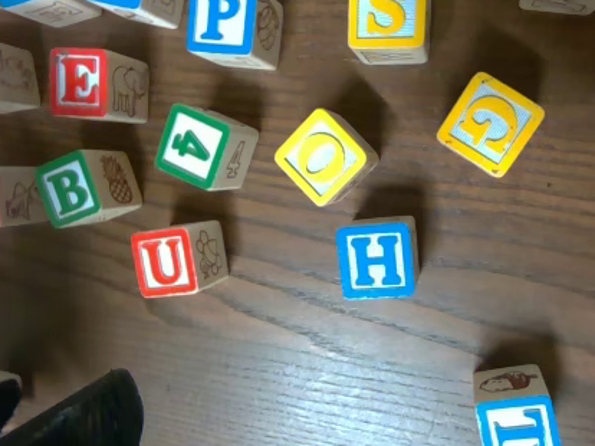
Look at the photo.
Query: Confirm or deny: the yellow cube at x=495, y=118 is wider than 70 mm. (yes/no)
Result: no
Query: distance from camera to the yellow cube at x=495, y=118? A rough figure will do.
Result: 175 mm from the camera.
